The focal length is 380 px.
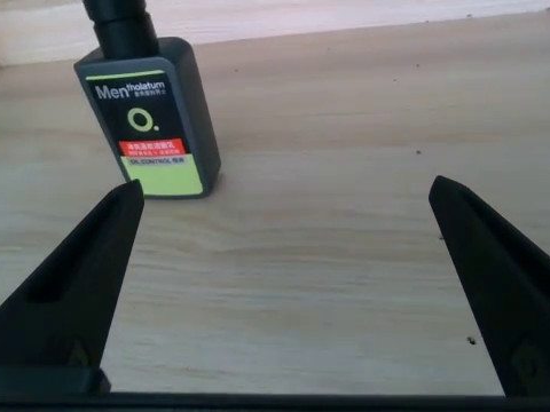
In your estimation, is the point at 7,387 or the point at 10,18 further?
the point at 10,18

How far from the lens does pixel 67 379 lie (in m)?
0.060

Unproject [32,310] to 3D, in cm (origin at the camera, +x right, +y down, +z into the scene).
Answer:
(-4.8, 2.1, 7.3)

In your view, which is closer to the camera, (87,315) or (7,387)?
(7,387)

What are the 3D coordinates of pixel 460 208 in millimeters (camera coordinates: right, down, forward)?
(52, 1, 108)

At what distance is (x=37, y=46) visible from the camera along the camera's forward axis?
52.9 centimetres

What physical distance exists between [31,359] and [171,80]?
176 millimetres

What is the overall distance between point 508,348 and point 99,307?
0.309 feet

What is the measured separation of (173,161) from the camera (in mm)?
245

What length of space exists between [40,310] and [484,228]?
0.104 meters

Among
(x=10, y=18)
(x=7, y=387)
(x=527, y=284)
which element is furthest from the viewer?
(x=10, y=18)

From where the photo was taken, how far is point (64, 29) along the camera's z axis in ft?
1.663

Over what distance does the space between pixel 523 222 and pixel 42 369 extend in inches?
9.15

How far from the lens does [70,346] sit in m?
0.075

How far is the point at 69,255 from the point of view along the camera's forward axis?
8.7cm

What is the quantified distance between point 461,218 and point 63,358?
0.339 ft

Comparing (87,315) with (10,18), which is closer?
(87,315)

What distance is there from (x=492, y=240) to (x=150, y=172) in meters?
0.212

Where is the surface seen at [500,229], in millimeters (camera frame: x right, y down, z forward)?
(57, 6, 97)

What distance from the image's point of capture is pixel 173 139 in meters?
0.234

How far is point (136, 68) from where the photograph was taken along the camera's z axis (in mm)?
207

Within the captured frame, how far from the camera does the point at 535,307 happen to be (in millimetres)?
77

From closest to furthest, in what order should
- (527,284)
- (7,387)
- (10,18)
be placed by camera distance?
1. (7,387)
2. (527,284)
3. (10,18)
